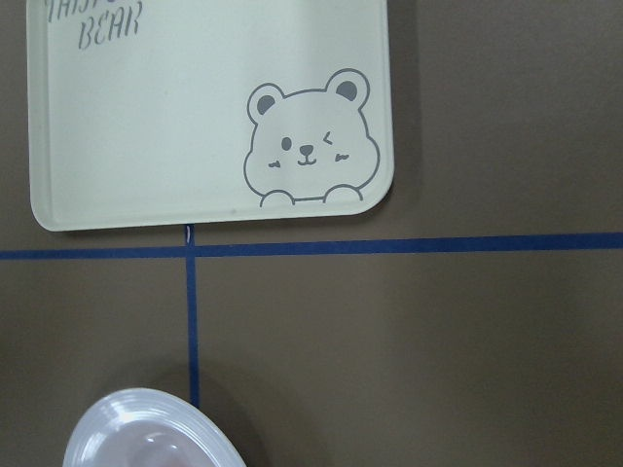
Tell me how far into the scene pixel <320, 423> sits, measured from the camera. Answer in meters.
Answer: 0.352
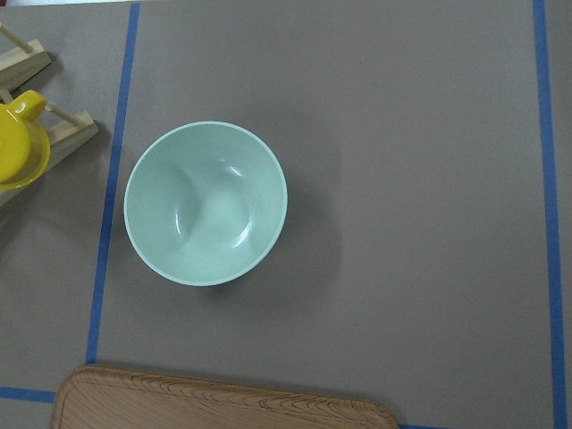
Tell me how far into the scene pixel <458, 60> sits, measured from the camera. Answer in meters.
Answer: 0.387
